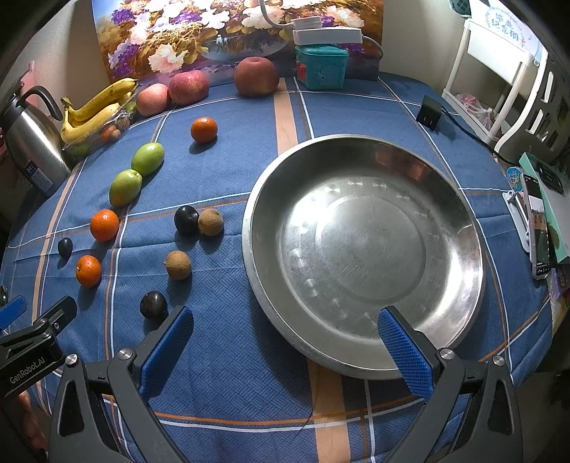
Estimate the real-world distance between the plugged-in charger at pixel x=429, y=114 and the spot at x=408, y=243. Answer in inches.

9.9

So how far away from us is the plugged-in charger at pixel x=429, y=114 in this picture (inches)?

9.9

The spot at x=303, y=350 and the spot at x=208, y=244: distance (inches)?

4.9

What's the depth to the spot at x=303, y=350 (inches)?

5.0

What is the distance between the camera and the spot at x=288, y=411 (inches)?

5.2

How far into the scene is the spot at x=466, y=294, counting from the camera (inches)?

5.7

Find the distance between the spot at x=208, y=244 and the camera. Answer in inches.

7.6

